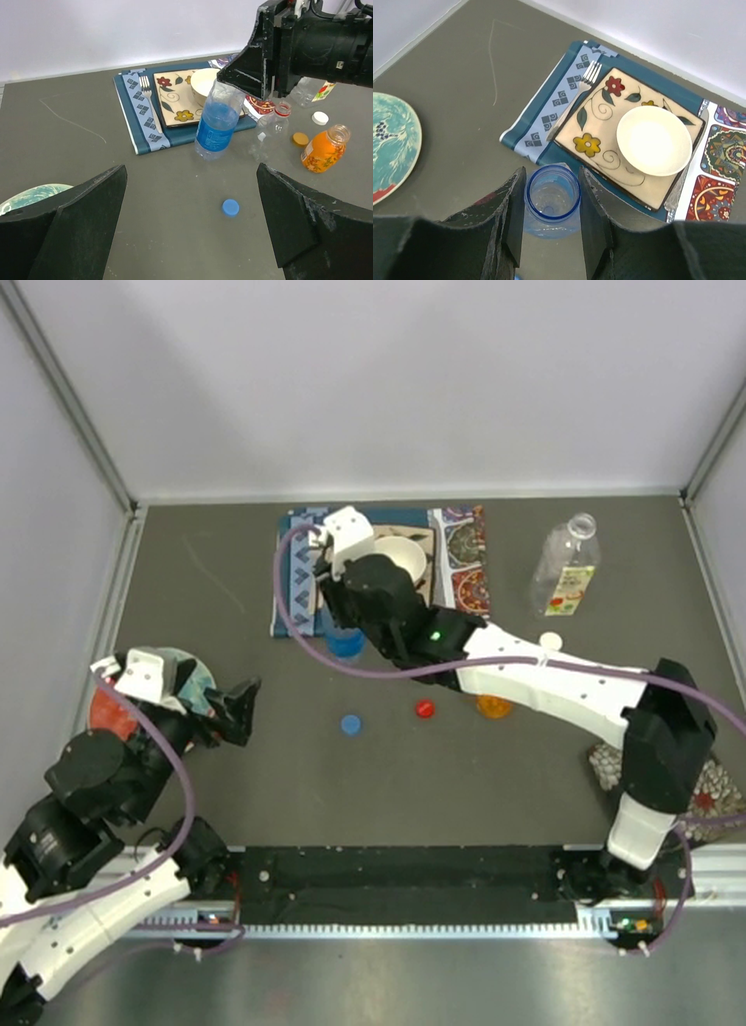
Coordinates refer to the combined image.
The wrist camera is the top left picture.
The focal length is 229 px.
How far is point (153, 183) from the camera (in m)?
0.471
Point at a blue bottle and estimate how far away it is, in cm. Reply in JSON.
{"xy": [217, 126], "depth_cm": 36.1}
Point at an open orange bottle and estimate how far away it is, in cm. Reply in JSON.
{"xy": [323, 153], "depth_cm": 46.6}
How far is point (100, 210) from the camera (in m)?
0.110
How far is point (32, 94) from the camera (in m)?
0.602
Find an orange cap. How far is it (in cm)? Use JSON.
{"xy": [300, 139], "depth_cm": 56.1}
